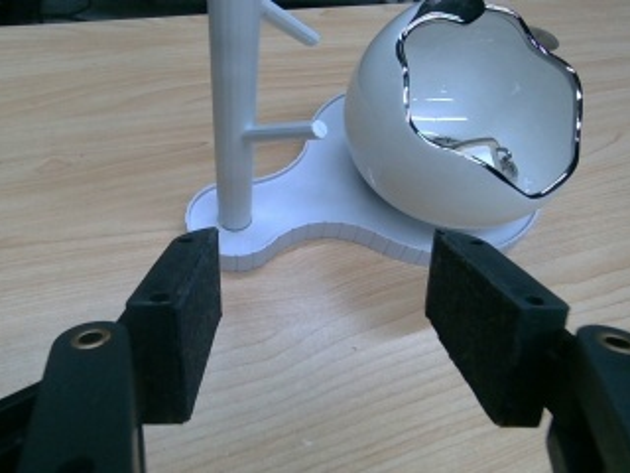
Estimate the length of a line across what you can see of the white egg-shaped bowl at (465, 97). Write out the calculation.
Real size ≈ 12.0 cm
Edge pixels: (377, 36), (547, 200)
Size in pixels = √((547 - 377)² + (200 - 36)²) = 236 px
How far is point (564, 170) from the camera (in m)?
0.224
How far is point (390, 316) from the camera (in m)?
0.243
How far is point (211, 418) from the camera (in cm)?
20.2
